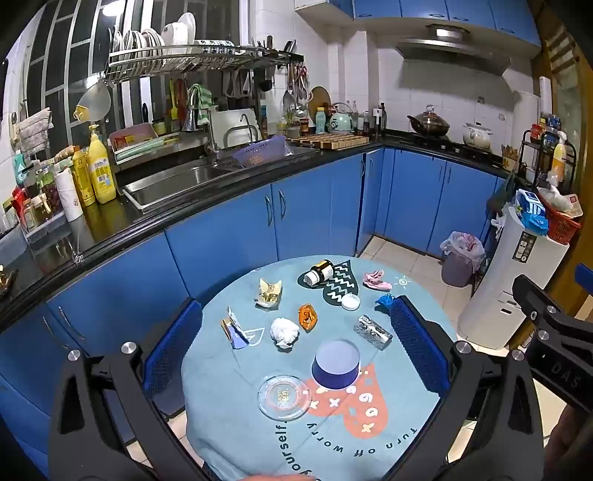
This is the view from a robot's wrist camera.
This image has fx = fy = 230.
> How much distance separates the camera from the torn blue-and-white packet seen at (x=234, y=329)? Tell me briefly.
Somewhere near 0.429 meters.
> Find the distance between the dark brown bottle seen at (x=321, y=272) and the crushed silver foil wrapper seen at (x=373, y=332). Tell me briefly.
Roughly 0.190 meters.
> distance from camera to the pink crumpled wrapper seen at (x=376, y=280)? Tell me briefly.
Around 0.509 meters.
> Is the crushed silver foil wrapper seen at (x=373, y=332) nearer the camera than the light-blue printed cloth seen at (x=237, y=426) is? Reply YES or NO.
NO
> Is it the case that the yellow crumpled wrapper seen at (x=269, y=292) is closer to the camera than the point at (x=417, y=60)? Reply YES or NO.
YES
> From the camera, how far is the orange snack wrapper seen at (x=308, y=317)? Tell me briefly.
Roughly 0.447 meters from the viewpoint.
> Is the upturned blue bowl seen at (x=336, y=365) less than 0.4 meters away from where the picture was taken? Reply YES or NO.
YES
